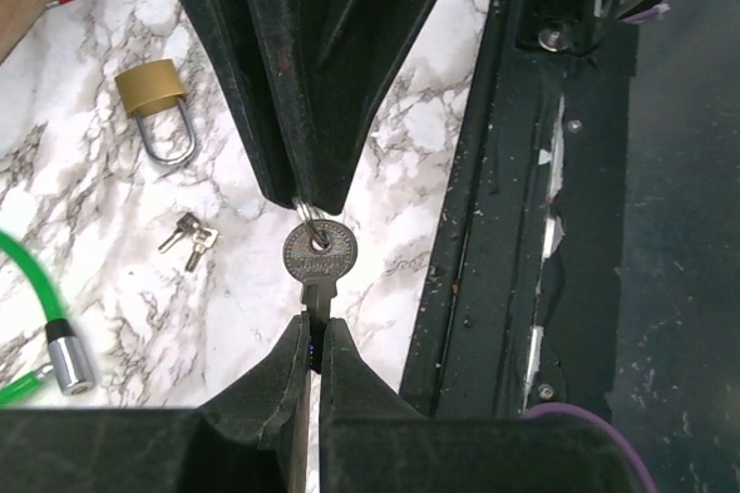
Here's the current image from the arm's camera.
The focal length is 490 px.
Q: If the photo is rotated 90 degrees clockwise, which ends up farther left: the brass padlock or the small metal key @ column 317, row 266?
A: the small metal key B: the brass padlock
A: A: the small metal key
Q: With +z pointing forward from the camera, does the brass padlock have the lesser z coordinate compared with the small metal key @ column 317, row 266?
A: yes B: no
A: B: no
Q: Would a student be correct in claiming the camera is closer to the brass padlock than to the small metal key @ column 317, row 266?
A: no B: yes
A: A: no
Q: From the camera's viewpoint, should the small metal key @ column 317, row 266 be moved left or right to close the sideways gap to the brass padlock?
A: right B: left
A: B: left
Q: If the brass padlock slid sideways at a constant speed, which way, right or left, would get it out of the photo later?
A: left B: right
A: B: right
